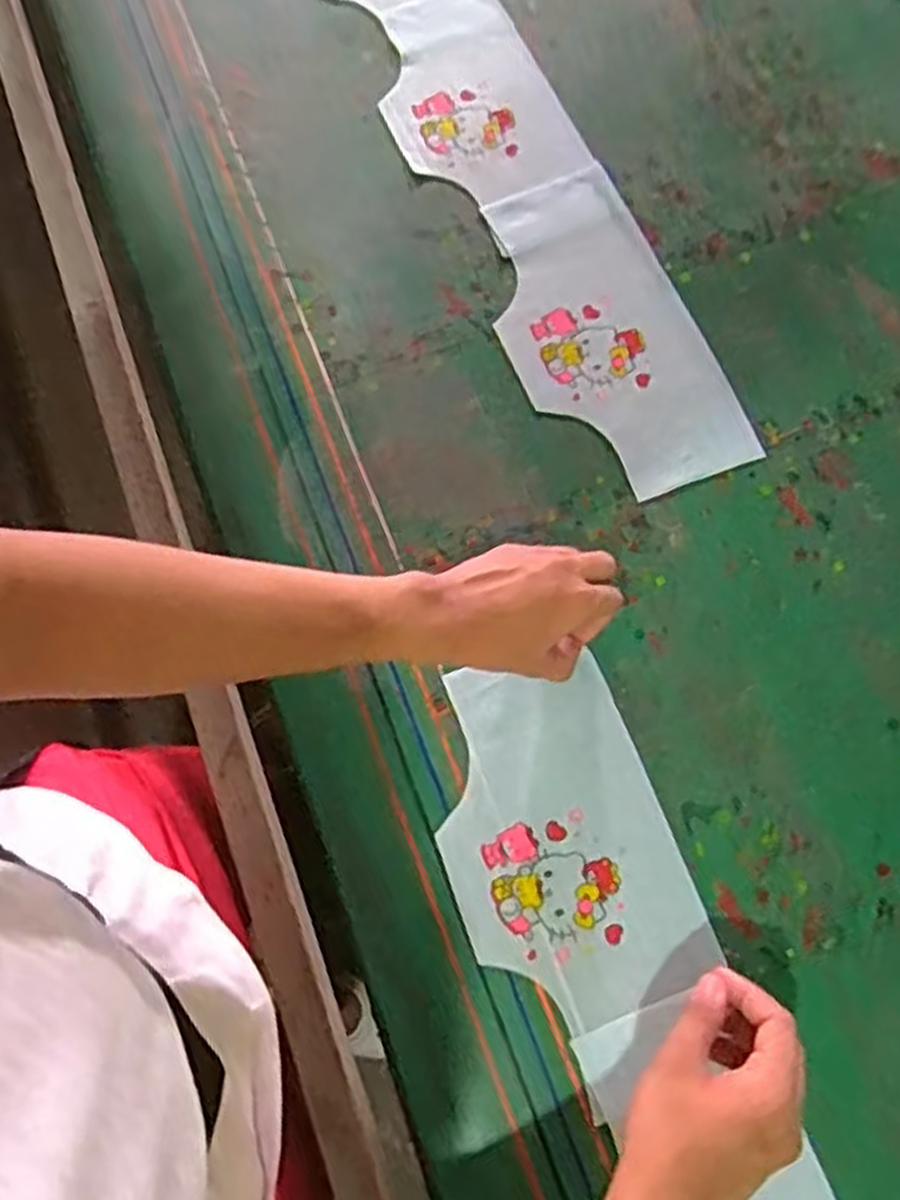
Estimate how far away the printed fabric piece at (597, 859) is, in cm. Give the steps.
Edges: (445, 674), (627, 1106)
True size ≈ 32.3 cm
Size in pixels = √((627 - 445)² + (1106 - 674)²) = 469 px
Focal length ≈ 870 px
Depth = focal length · true size / size in pixels = 870 · 32.3 / 469 = 59.9 cm
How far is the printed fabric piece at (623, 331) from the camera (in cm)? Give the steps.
Edges: (524, 191), (679, 488)
True size ≈ 27.9 cm
Size in pixels = √((679 - 524)² + (488 - 191)²) = 335 px
Depth = focal length · true size / size in pixels = 870 · 27.9 / 335 = 72.5 cm
